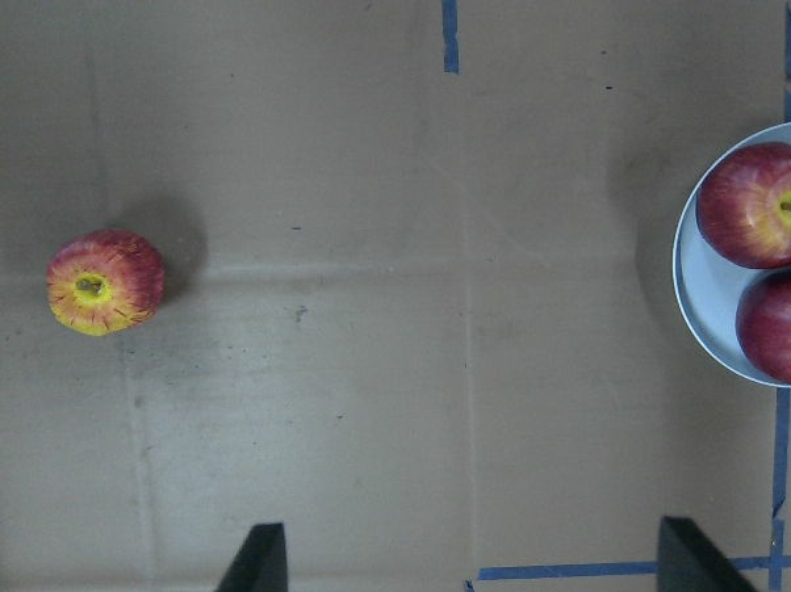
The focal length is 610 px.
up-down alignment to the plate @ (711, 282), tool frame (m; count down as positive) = -0.05
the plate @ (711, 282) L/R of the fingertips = right
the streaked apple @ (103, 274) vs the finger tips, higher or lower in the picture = higher
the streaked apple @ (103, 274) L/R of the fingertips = left
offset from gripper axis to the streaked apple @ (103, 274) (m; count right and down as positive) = -0.21, -0.06
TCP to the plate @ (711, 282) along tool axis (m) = 0.27
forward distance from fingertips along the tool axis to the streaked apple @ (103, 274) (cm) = 22
